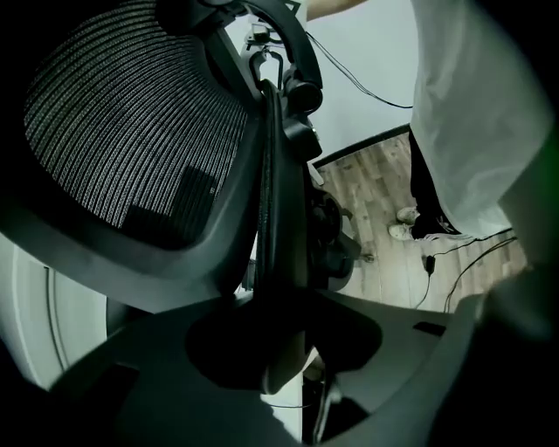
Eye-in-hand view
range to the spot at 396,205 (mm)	758
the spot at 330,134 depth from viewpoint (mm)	904
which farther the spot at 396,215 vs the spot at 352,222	spot at 352,222
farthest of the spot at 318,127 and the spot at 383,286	spot at 318,127
